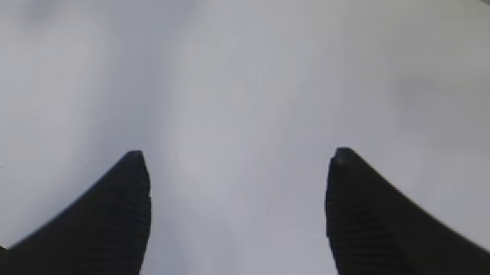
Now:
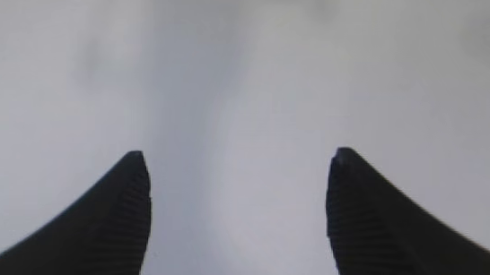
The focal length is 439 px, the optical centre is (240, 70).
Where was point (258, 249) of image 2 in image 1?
[262, 223]
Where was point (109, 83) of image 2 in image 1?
[177, 25]
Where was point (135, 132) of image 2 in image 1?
[186, 80]
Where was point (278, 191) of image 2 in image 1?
[298, 176]
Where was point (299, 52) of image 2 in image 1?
[361, 58]
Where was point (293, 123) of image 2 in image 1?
[333, 120]
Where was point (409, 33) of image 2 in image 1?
[457, 75]
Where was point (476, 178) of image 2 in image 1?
[461, 214]
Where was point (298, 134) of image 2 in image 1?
[333, 132]
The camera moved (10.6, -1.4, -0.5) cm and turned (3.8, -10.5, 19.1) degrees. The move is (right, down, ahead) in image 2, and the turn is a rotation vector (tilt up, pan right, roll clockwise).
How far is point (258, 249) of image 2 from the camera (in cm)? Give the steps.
Same point in image 1: (262, 223)
Lens distortion: small
Corrected for the turn = (262, 223) rotated by (-3.8, 10.5, -19.1) degrees = (402, 232)
Shift in x = 402 - 258 = 144 px
Pixels from centre = 402 - 240 = 162 px
Depth = (focal length * move right - pixels from centre * move ahead) / shift = (439 * 10.6 - 162 * (-0.5)) / 144 = (4653.4 - (-81)) / 144 = 4734.4 / 144 = 32.9 cm
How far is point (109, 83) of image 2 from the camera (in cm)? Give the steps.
Same point in image 1: (177, 25)
Lens distortion: small
Corrected for the turn = (177, 25) rotated by (-3.8, 10.5, -19.1) degrees = (250, 64)
Shift in x = 250 - 109 = 141 px
Pixels from centre = 250 - 240 = 10 px
Depth = (focal length * move right - pixels from centre * move ahead) / shift = (439 * 10.6 - 10 * (-0.5)) / 141 = (4653.4 - (-5)) / 141 = 4658.4 / 141 = 33.0 cm
